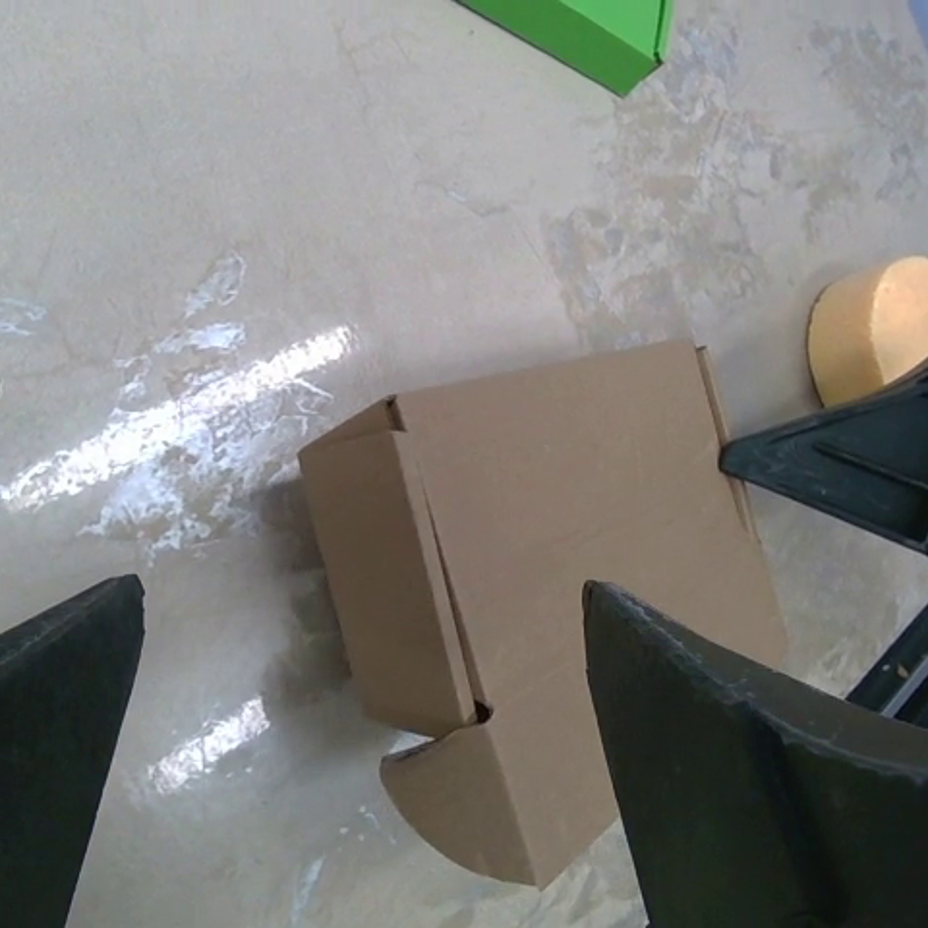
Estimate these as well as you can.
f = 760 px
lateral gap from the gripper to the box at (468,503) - Right 2.8 centimetres.
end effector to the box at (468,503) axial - 5.8 centimetres.
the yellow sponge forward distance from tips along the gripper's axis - 23.7 centimetres.
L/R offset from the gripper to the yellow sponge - Right 26.1 centimetres.
